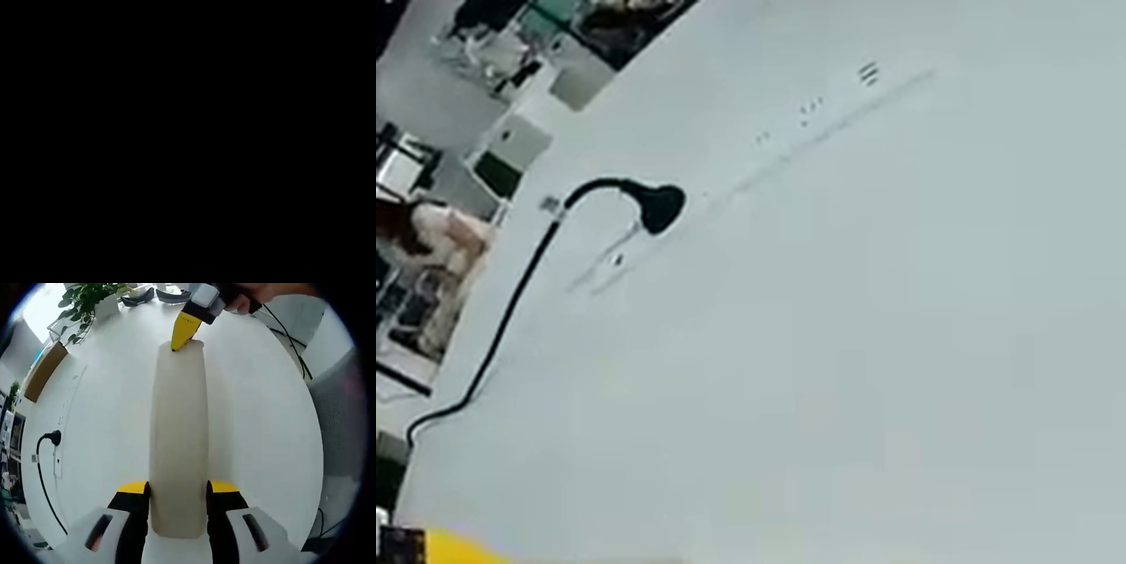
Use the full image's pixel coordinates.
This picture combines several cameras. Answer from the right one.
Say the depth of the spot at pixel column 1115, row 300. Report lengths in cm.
It's 14.3 cm away.
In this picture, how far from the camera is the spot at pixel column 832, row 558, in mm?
Roughly 159 mm.
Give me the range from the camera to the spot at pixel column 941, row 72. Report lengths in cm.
Roughly 26.7 cm from the viewpoint.
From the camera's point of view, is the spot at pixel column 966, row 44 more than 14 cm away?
Yes.
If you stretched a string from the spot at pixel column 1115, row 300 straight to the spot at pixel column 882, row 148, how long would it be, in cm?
Close to 14.8 cm.
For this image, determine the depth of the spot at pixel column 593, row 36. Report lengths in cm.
Close to 399.0 cm.
